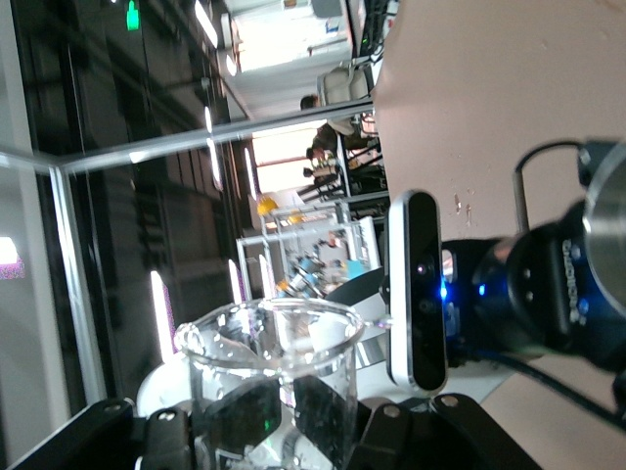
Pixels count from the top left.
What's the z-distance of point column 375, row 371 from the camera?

About 25.0 cm from the camera.

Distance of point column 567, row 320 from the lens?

Point column 567, row 320 sits about 16.3 cm away.

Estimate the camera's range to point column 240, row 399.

I'd estimate 9.8 cm.

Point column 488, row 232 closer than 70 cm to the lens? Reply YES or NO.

YES

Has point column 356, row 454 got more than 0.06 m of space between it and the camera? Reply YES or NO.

YES

